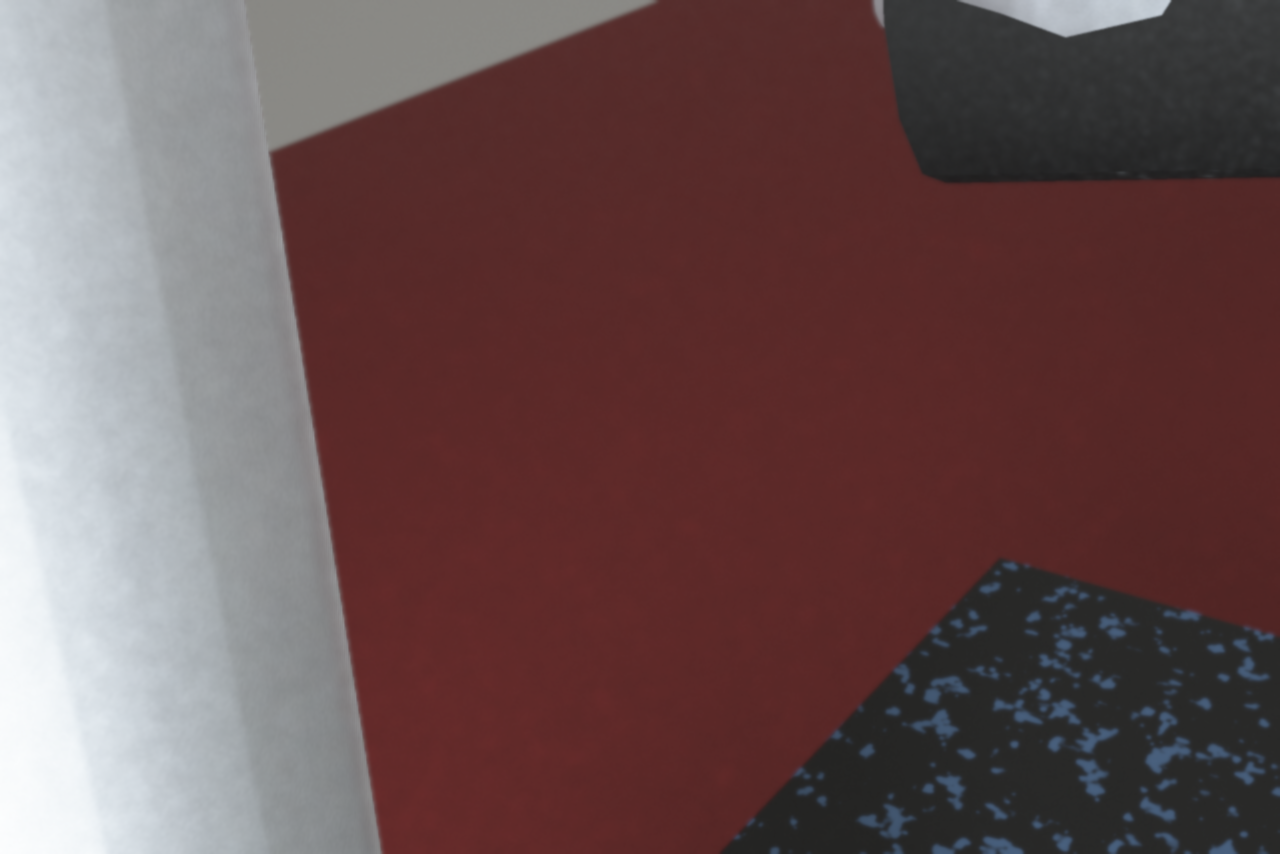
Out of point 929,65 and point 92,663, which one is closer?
point 92,663

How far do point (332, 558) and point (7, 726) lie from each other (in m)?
0.05

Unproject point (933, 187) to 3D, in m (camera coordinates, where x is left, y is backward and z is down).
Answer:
(-0.709, -3.164, -0.579)

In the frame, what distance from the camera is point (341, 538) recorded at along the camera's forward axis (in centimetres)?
216.2

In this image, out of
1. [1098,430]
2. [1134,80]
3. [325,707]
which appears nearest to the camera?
[325,707]

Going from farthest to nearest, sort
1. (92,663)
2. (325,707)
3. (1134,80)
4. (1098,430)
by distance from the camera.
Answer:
(1098,430) → (1134,80) → (325,707) → (92,663)

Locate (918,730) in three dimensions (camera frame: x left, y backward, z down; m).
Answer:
(-0.111, -0.522, 0.121)

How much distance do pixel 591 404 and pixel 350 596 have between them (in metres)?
0.64

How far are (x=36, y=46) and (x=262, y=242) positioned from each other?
0.120 feet

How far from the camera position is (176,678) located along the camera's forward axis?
0.15 metres

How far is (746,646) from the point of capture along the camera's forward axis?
1728mm

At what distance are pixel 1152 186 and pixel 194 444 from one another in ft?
10.08

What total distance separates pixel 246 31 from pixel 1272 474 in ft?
6.42

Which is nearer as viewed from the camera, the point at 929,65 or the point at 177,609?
the point at 177,609

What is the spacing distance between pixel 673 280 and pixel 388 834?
164.6 cm

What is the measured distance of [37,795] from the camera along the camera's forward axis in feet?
0.46

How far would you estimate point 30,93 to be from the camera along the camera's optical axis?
12.5 cm

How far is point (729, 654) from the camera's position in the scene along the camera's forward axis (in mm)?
1719

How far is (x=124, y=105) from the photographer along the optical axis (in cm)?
13.2

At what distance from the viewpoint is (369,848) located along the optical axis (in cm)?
18.7

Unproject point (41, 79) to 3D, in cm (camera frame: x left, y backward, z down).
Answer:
(5.8, -12.6, -3.3)

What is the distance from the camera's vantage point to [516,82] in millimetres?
4996

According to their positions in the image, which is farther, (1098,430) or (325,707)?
(1098,430)
